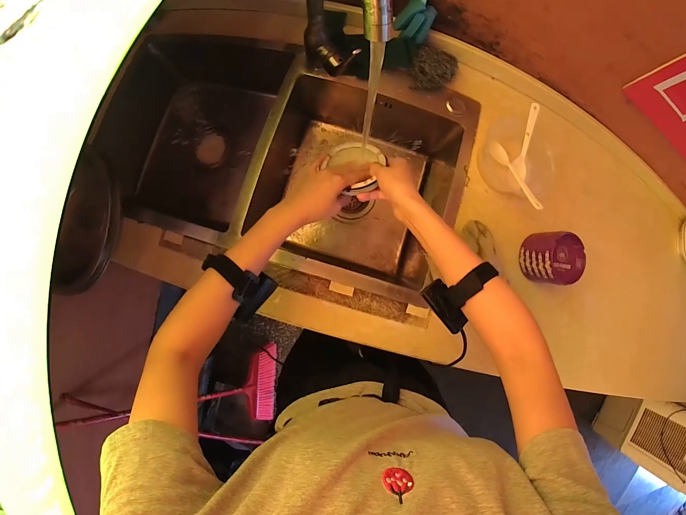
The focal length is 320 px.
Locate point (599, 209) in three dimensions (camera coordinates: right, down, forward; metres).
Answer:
(0.573, -0.117, 0.538)

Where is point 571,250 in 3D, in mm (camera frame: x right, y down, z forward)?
(398, -19, 454)

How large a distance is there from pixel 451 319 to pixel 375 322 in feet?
0.578

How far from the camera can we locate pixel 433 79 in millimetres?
485

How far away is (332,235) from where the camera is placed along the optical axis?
711 millimetres

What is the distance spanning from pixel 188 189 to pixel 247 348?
0.951 meters

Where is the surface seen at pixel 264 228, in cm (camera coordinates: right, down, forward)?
(-9.0, -3.3, 35.9)

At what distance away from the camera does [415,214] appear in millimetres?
373

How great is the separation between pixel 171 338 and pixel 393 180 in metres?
0.312

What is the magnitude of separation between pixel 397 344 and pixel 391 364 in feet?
0.183

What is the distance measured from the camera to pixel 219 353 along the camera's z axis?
56.14 inches

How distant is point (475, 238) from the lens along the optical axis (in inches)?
18.70

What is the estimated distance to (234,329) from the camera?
1414 mm

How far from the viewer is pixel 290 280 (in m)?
0.517

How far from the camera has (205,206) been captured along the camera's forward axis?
2.223 ft

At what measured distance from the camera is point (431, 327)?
20.41 inches
